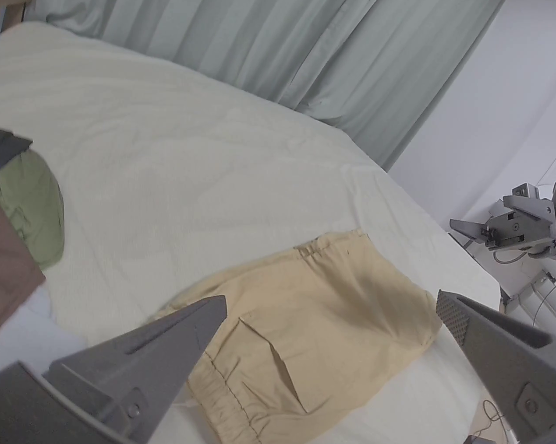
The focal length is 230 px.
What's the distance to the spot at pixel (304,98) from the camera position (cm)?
I'd say 130.3 cm.

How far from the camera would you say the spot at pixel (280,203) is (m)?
0.479 m.

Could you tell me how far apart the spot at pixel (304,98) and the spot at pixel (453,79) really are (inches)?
Roughly 58.9 in in a straight line.

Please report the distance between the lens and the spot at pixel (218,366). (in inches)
It's roughly 7.2 in from the lens.

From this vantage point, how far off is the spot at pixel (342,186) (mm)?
717 mm from the camera.

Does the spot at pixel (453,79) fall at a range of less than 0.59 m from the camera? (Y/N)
N

